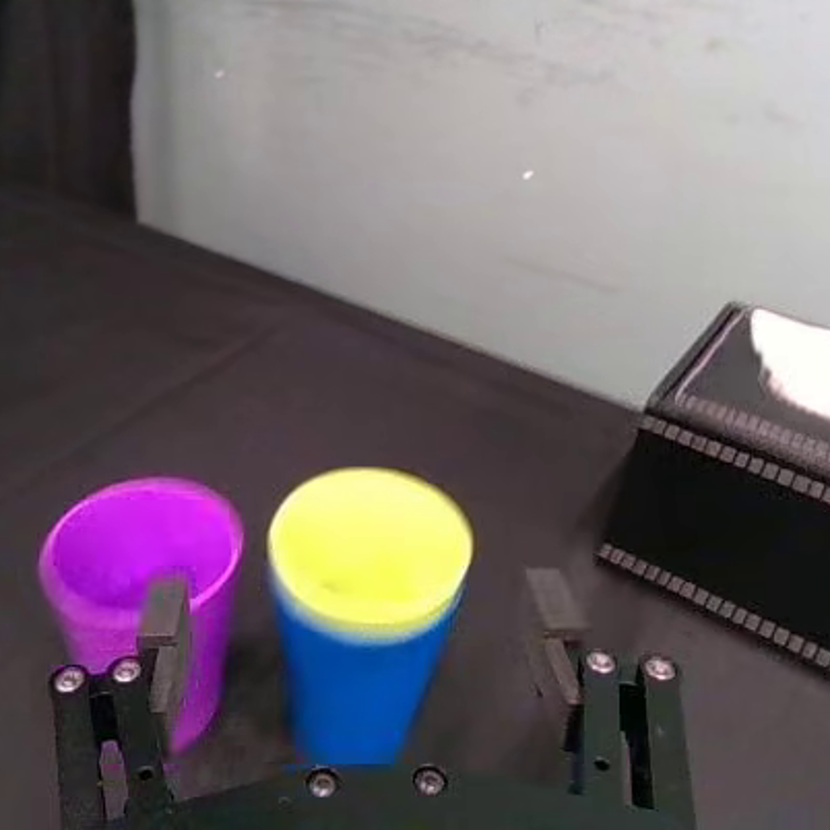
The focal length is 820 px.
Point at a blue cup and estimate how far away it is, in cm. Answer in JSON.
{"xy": [370, 546], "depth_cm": 28.9}
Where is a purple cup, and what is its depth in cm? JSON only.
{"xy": [137, 531], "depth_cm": 29.9}
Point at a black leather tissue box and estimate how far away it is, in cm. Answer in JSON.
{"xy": [797, 521], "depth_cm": 31.1}
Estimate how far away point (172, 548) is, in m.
0.304
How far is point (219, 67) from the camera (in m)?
0.946
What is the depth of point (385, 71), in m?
0.812
